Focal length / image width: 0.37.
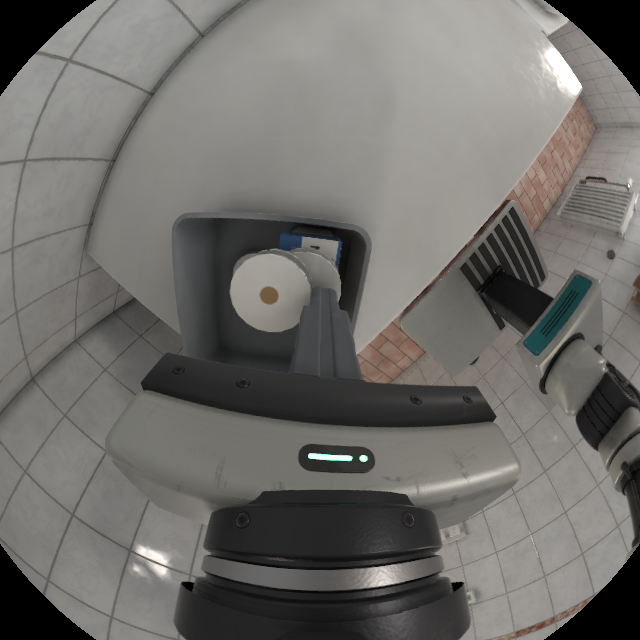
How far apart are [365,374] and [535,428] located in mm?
1115

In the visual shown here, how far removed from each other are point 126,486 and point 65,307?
462 mm

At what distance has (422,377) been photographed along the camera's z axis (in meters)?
1.358

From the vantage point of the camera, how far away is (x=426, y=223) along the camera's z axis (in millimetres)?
326

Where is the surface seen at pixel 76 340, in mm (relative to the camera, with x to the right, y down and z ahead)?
(-742, 62, 439)

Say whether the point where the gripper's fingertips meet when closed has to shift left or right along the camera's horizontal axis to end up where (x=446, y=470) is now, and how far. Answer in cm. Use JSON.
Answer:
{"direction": "right", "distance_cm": 3.1}

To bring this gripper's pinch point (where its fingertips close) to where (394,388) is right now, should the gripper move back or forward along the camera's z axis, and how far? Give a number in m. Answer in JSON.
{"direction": "back", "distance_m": 0.129}

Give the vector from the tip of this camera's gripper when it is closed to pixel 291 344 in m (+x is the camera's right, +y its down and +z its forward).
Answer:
(-0.054, 0.062, 0.215)

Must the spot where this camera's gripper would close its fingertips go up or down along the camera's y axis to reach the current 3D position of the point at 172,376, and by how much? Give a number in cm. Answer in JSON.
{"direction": "down", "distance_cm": 3.6}

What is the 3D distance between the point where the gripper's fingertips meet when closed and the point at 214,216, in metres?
0.147

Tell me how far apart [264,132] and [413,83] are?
10.03 inches

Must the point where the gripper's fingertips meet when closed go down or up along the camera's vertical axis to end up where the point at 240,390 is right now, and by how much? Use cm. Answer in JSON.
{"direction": "down", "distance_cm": 3.9}

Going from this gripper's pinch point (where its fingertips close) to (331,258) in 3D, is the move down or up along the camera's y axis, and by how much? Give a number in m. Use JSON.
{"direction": "up", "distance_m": 0.043}

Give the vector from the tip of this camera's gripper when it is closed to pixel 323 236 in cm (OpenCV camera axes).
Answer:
(0.1, -7.0, 2.9)

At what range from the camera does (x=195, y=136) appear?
25.8 centimetres

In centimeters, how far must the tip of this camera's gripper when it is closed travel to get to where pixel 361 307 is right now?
19.7

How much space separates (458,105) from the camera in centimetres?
22.4

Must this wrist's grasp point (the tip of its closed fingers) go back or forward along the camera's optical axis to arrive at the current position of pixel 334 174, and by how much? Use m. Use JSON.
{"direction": "forward", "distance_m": 0.090}

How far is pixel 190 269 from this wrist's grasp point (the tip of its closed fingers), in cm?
19.3

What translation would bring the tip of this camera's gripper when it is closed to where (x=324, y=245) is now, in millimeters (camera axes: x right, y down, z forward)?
(2, -54, 11)
